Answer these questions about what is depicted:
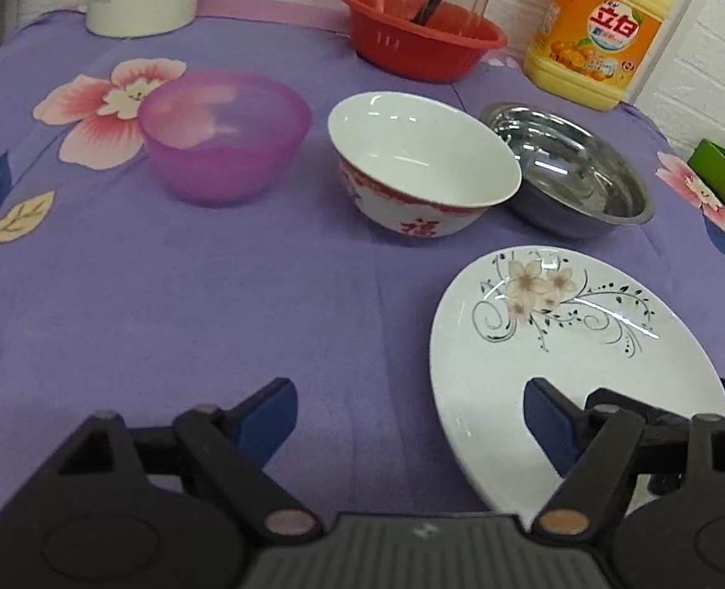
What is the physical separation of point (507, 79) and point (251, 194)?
391 mm

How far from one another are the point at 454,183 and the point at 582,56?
13.89 inches

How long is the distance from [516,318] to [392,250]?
0.078 meters

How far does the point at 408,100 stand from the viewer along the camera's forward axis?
0.280m

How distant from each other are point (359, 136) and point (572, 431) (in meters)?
0.215

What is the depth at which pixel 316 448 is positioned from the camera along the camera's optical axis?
178 millimetres

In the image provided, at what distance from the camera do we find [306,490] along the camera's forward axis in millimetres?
165

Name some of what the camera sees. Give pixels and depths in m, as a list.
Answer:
- red basket (422, 31): 0.363 m
- purple plastic bowl (224, 138): 0.292 m
- yellow detergent bottle (601, 25): 0.437 m
- steel bowl (572, 176): 0.331 m

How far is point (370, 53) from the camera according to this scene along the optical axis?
0.422m

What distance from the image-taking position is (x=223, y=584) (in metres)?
0.049

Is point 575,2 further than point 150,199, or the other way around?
point 575,2

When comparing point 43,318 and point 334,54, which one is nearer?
point 43,318

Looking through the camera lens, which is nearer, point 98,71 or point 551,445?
point 551,445

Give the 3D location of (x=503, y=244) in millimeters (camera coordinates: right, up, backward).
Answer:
(89, 32, -286)

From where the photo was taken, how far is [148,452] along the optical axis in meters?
0.090

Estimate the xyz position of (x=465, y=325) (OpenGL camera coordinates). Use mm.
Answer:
(47, -14, -211)

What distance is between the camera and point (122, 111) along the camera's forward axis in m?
0.290

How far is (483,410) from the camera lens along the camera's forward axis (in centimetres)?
19.6
